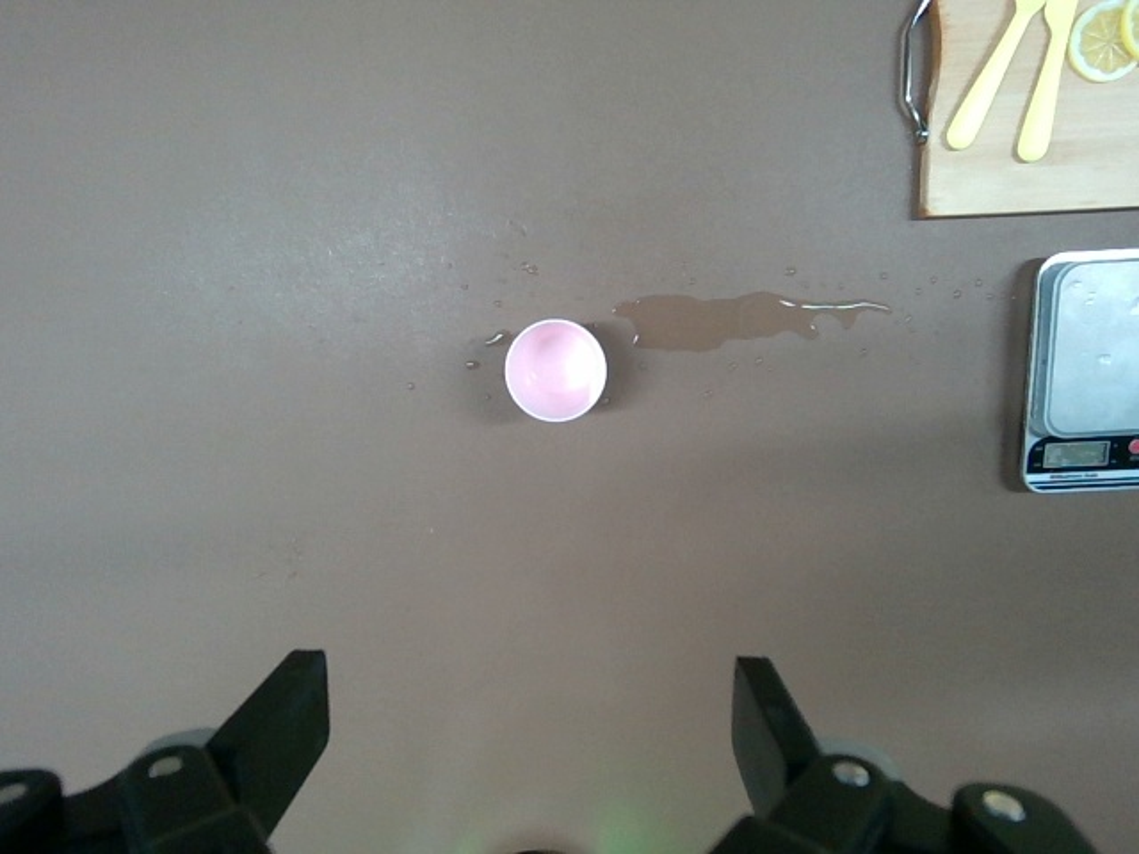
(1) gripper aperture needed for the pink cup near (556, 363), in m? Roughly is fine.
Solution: About 0.08 m across.
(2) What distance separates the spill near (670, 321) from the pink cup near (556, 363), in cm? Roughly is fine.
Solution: 10 cm
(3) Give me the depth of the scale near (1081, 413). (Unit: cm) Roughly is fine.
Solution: Its depth is about 57 cm.
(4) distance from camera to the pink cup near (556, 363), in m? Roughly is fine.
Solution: Maybe 0.60 m.
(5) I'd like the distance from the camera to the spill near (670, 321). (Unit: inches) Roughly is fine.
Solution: It's about 23 in away.
